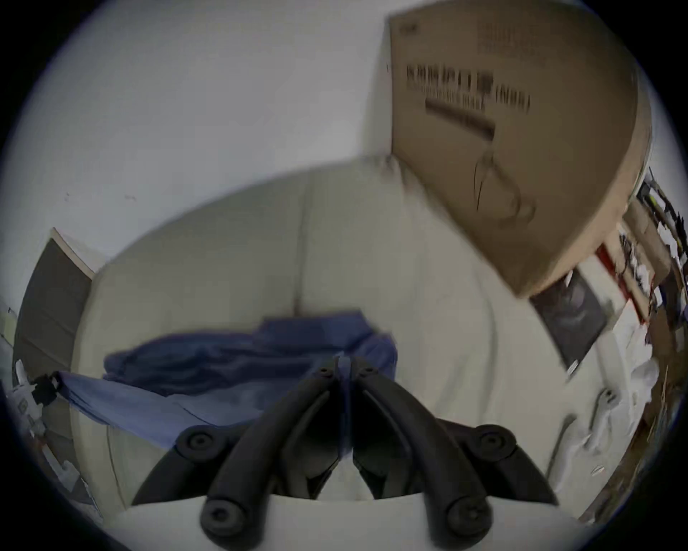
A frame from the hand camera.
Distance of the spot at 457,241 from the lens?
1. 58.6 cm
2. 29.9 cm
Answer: 2. 29.9 cm
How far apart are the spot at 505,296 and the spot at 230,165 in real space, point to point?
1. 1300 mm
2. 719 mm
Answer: 2. 719 mm
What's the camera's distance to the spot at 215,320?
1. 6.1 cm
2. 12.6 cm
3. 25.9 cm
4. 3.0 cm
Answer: 3. 25.9 cm
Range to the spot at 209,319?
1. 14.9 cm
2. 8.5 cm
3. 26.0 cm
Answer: 3. 26.0 cm
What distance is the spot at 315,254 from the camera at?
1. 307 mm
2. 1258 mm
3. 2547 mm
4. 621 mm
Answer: 1. 307 mm
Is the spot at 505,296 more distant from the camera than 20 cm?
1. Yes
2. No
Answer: 1. Yes
